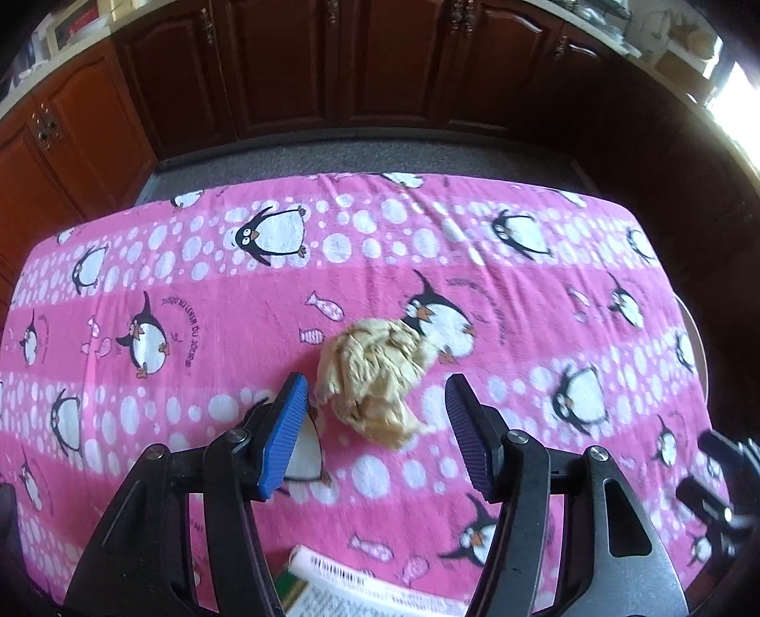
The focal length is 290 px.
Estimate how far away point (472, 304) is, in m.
0.18
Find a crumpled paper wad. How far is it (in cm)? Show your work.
Position in the image: (373, 377)
Endpoints: (316, 380), (416, 385)
Size in pixels = sqrt((416 - 316)^2 + (385 - 380)^2) = 100 px
Actual size: about 4.3 cm
Depth = focal length * actual size / size in pixels = 290 * 4.3 / 100 = 12.5 cm
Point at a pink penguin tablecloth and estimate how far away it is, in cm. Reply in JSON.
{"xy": [190, 265], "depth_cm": 17.4}
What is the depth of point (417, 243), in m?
0.20
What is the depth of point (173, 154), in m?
0.87
